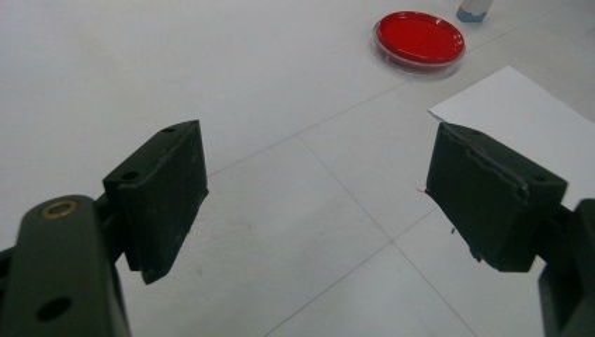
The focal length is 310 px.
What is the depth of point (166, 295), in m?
0.145
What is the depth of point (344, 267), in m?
0.158
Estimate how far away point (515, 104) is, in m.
0.240
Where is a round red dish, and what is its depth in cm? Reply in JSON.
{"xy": [416, 35], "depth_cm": 26.9}
